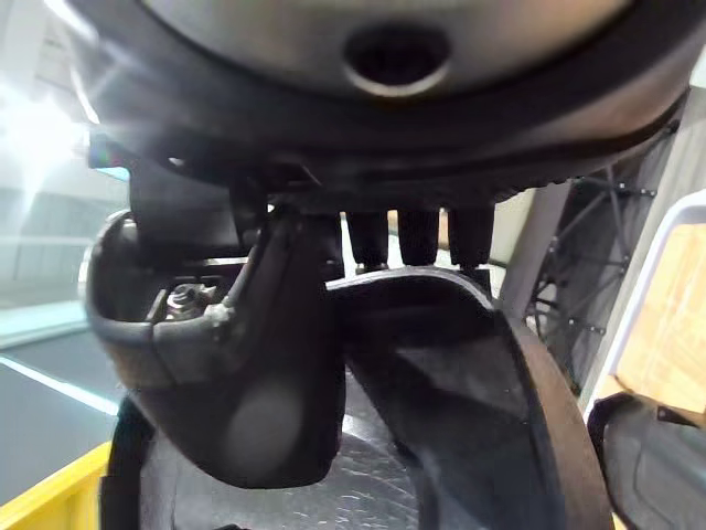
Give the depth of the spot at x=300, y=245 relative to the camera. Give it in meters. A rough figure will do. 0.07m
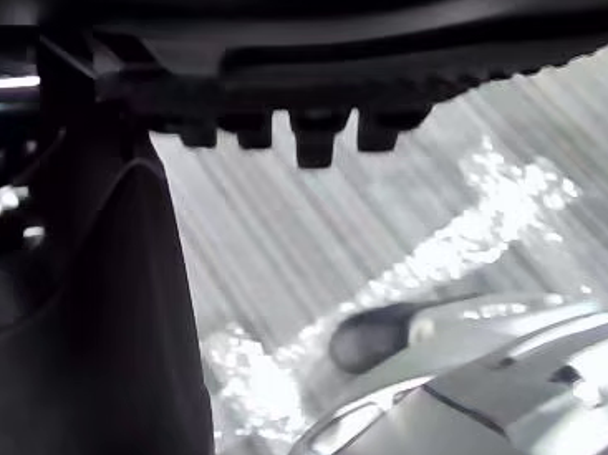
Give the depth of the spot at x=310, y=275 relative to the camera. Give it in meters. A rough figure will do. 0.58m
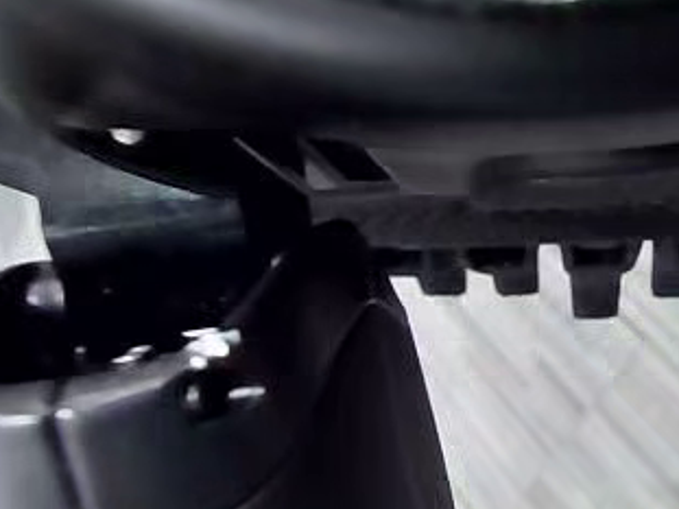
Give the depth of the spot at x=97, y=105 relative to the camera. Give it in meters. A rough figure will do. 0.06m
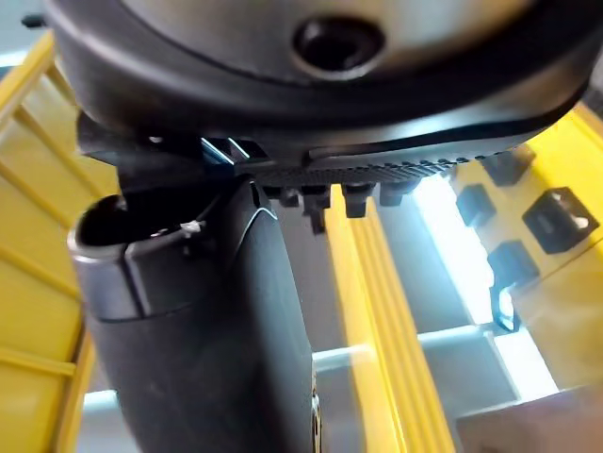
Give the depth of the spot at x=206, y=374 relative to the camera. Give it in meters. A rough figure will do. 0.05m
